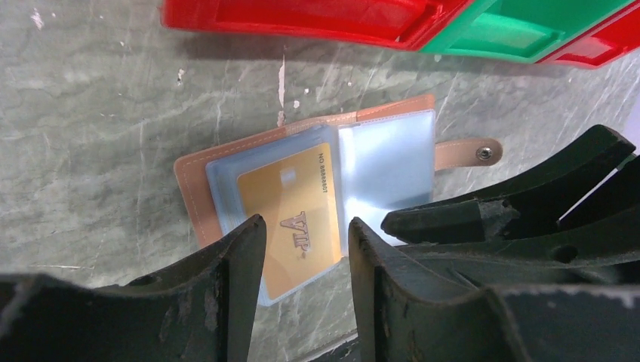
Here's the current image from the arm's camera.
- finger-to-gold-brown card at 287,190 gap: 3 centimeters.
